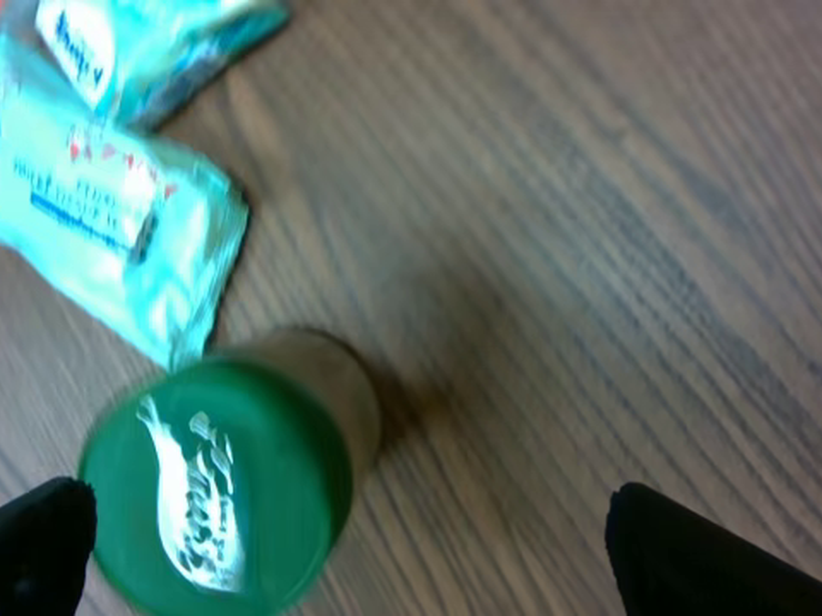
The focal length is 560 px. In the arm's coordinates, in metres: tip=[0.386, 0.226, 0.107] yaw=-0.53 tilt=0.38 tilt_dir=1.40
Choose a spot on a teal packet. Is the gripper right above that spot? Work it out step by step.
Teal packet: at (112, 204)
Where the gripper would land: (397, 378)
Gap right in the image ≈ -0.097 m
Gap up in the image ≈ 0.063 m
Image right, in the arm's axes = (cos(yaw), sin(yaw)) = (cos(-0.53), sin(-0.53)) = (0.863, -0.506)
Image up, in the arm's axes = (-sin(yaw), cos(yaw)) = (0.506, 0.863)
Move = gap right × image right + gap up × image up = -0.097 × (0.863, -0.506) + 0.063 × (0.506, 0.863) = (-0.052, 0.103) m
Target = tip + move = (0.386, 0.226) + (-0.052, 0.103) = (0.334, 0.329) m
Distance to move = √((-0.052)² + 0.103²) = 0.115 m
Lined up (within 0.02 m)? 0.115 ≥ 0.02, so no
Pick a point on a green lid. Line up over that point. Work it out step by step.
Green lid: at (245, 435)
Where the gripper would land: (397, 378)
Gap right in the image ≈ -0.028 m
Gap up in the image ≈ 0.004 m
Image right, in the arm's axes = (cos(yaw), sin(yaw)) = (cos(-0.53), sin(-0.53)) = (0.863, -0.506)
Image up, in the arm's axes = (-sin(yaw), cos(yaw)) = (0.506, 0.863)
Move = gap right × image right + gap up × image up = -0.028 × (0.863, -0.506) + 0.004 × (0.506, 0.863) = (-0.022, 0.018) m
Target = tip + move = (0.386, 0.226) + (-0.022, 0.018) = (0.364, 0.244) m
Distance to move = √((-0.022)² + 0.018²) = 0.028 m
Lined up to begin with (within 0.02 m)? 0.028 ≥ 0.02, so no
